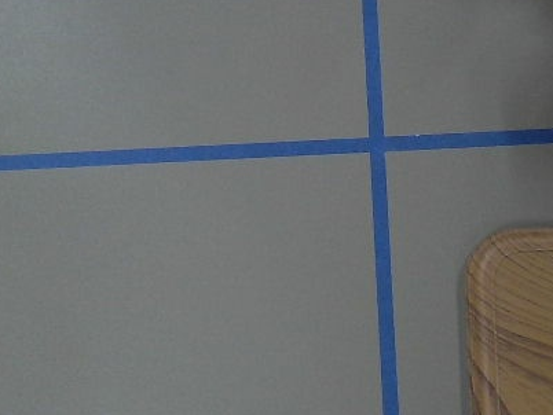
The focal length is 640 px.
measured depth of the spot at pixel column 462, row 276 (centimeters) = 40.5
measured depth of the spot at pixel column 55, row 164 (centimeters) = 43.6
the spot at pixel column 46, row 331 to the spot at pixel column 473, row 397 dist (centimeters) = 27.7
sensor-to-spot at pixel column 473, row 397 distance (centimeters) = 38.8
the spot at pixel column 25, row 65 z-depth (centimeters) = 44.3
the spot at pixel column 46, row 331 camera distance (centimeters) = 42.8
